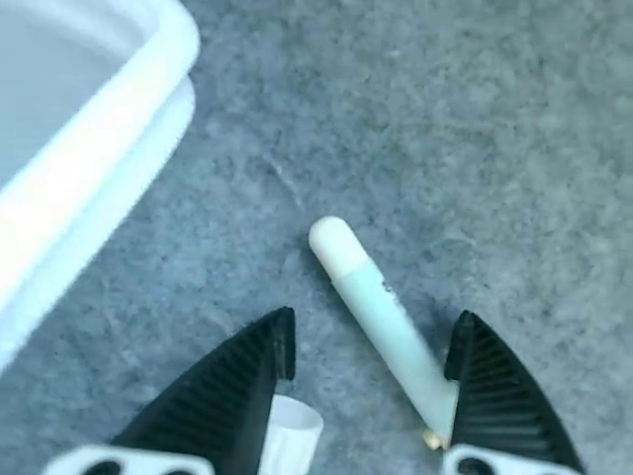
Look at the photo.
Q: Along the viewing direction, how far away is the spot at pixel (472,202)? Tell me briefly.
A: Around 12.3 cm.
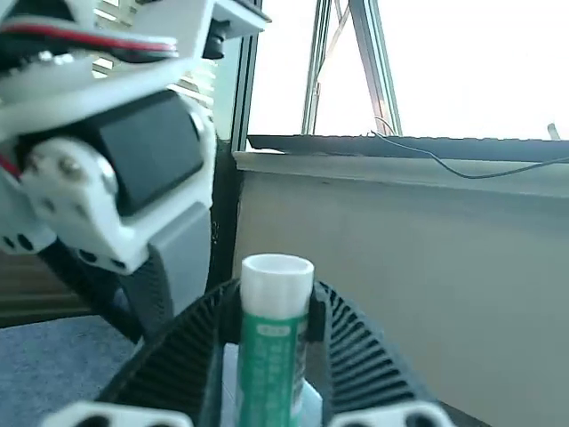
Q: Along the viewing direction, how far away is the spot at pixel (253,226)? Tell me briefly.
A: Around 69.6 cm.
